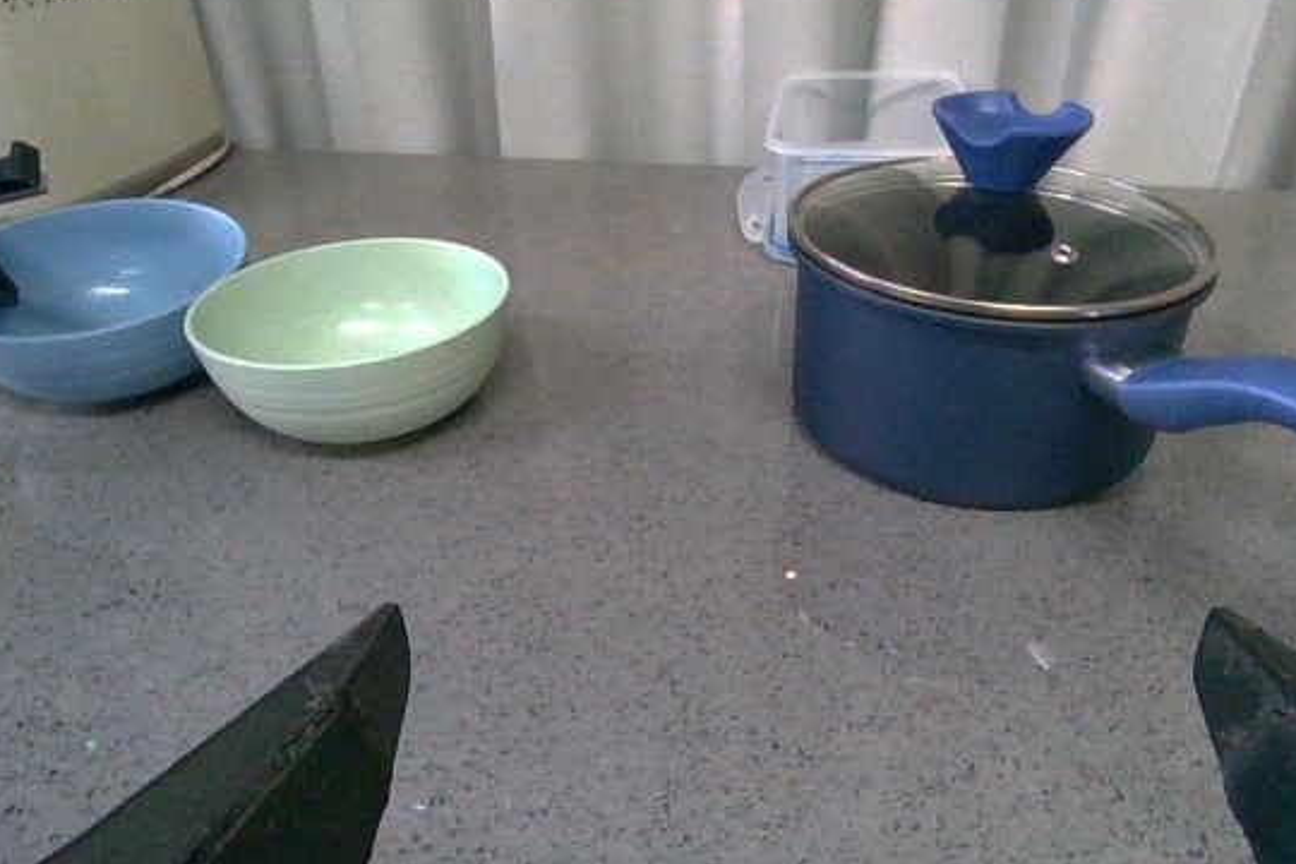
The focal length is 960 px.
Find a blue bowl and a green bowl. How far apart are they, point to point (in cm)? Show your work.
Blue bowl: at (111, 274), depth ~ 50.2 cm
Green bowl: at (361, 339), depth ~ 47.3 cm
Gap in the image plane ~ 14.9 cm
Depth gap = 50.2 - 47.3 = 2.9 cm
Total distance = sqrt(gap in the image plane**2 + depth gap**2) = sqrt(14.9**2 + 2.9**2) = 15.2 cm
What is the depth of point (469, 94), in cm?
81.1
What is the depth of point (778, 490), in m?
0.39
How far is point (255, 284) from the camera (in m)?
0.44
